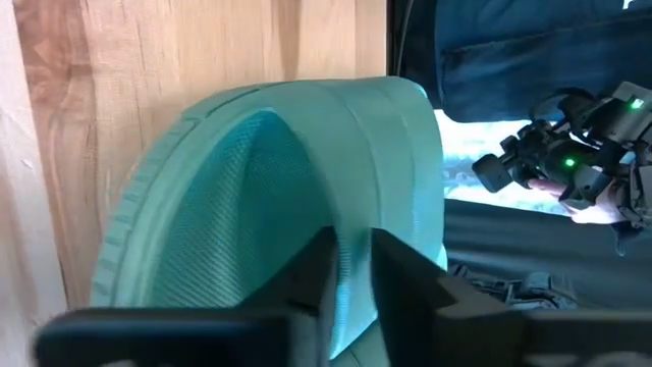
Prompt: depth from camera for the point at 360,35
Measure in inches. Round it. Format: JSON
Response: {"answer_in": 9}

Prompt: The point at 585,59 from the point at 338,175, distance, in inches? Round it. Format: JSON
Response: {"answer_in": 24}

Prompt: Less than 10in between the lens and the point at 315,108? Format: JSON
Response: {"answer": true}

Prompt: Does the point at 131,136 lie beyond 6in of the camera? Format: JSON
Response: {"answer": false}

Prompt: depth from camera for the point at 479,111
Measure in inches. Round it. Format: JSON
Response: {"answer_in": 25}

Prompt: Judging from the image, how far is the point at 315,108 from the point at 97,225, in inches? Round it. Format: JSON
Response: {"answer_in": 3}

